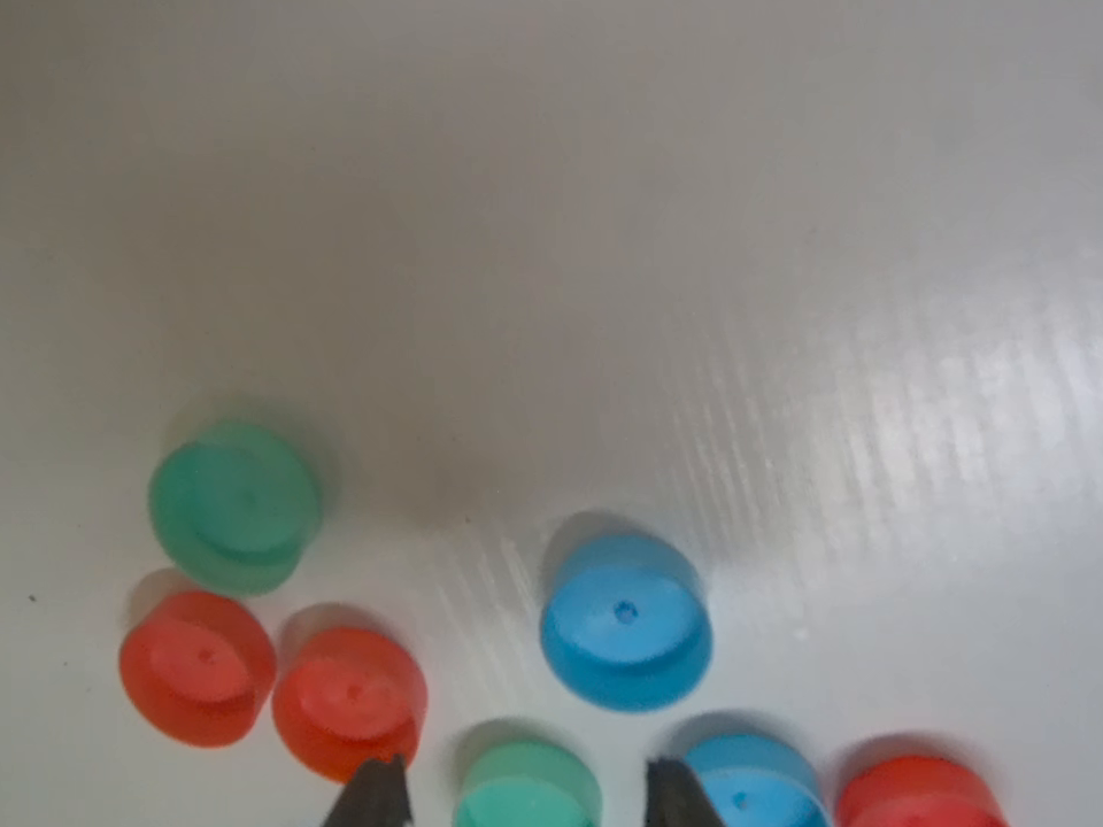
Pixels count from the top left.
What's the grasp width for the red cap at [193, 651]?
~2.6 centimetres.

